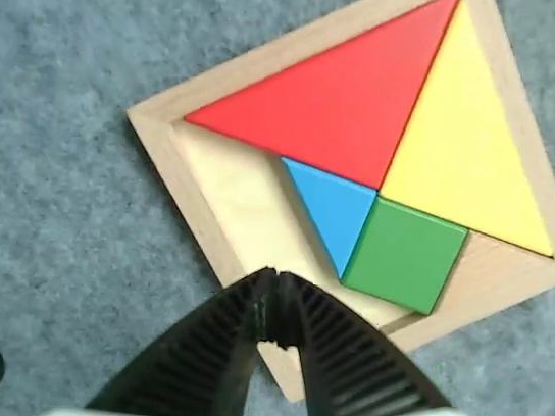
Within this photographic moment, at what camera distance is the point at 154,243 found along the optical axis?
0.17m

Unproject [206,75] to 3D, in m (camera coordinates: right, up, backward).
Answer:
(-0.022, 0.041, -0.144)

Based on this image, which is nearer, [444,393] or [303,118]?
[303,118]

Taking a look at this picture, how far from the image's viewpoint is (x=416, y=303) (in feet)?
0.53

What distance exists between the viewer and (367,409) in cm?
8.1

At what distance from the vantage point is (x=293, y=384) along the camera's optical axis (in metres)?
0.17

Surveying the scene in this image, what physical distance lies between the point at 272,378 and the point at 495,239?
9.8 cm

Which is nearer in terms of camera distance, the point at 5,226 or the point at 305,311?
the point at 305,311

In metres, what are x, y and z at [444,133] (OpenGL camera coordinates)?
(0.055, 0.025, -0.148)

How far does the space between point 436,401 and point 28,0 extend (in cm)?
15.8

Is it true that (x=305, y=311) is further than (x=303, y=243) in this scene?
No

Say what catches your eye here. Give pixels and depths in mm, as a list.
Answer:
- square wooden tray [235, 197]: 161 mm
- green square [404, 253]: 158 mm
- large yellow triangle [464, 159]: 150 mm
- small blue triangle [336, 205]: 154 mm
- large red triangle [338, 103]: 145 mm

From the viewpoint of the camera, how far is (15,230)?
0.17 m

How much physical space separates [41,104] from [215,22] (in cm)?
6.2

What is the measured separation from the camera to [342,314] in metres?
0.11

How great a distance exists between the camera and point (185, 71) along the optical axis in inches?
6.01

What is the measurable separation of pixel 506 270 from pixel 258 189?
0.305 feet

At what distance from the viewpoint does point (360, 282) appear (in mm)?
160
